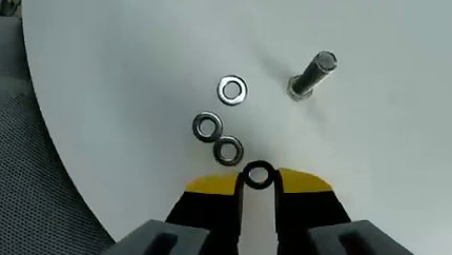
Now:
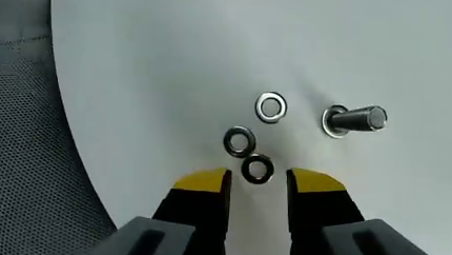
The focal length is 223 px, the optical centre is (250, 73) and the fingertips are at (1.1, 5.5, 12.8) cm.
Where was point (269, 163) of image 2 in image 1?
[238, 144]
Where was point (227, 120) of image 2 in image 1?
[193, 108]
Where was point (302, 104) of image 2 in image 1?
[262, 77]
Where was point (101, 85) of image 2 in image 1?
[76, 93]
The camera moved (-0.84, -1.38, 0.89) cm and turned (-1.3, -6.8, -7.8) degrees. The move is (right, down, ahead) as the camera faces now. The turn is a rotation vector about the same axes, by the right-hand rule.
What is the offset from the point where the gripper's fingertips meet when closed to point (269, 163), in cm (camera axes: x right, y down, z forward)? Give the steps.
In image 1: (238, 144)
Lens distortion: too large to triangulate
Depth by eye ≈ 12.6 cm
Right of the camera ≈ 1.1 cm
Down from the camera ≈ 5.4 cm
From the fingertips = (right, down, depth) - fingertips = (1.1, 5.4, 12.6) - (1.1, 5.5, 12.8) = (0.0, -0.1, -0.2) cm
If I closed now, would that point be between the fingertips? yes
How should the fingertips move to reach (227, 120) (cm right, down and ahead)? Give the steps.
In image 1: (193, 108)
Lens distortion: small
Corrected for the turn = (193, 108) rotated by (1.3, 6.8, 7.8) degrees = (217, 96)
Shift in y = 96 - 120 = -24 px
Pixels from centre = 96 - 73 = 23 px
Depth = (focal length × move down - pixels from centre × move ahead) / shift = (223 × (-1.38) - 23 × 0.89) / (-24) = (-307.74 - 20.47) / (-24) = -328.21 / (-24) = 13.7 cm
Right of the camera = (x - centre x) × depth / focal length = (227 - 250) × 13.7 / 223 = -1.4 cm
Down from the camera = (y - centre y) × depth / focal length = (120 - 73) × 13.7 / 223 = 2.9 cm
From the fingertips = (right, down, depth) - fingertips = (-1.4, 2.9, 13.7) - (1.1, 5.5, 12.8) = (-2.5, -2.6, 0.9) cm
If I closed now, would that point be between the fingertips? no
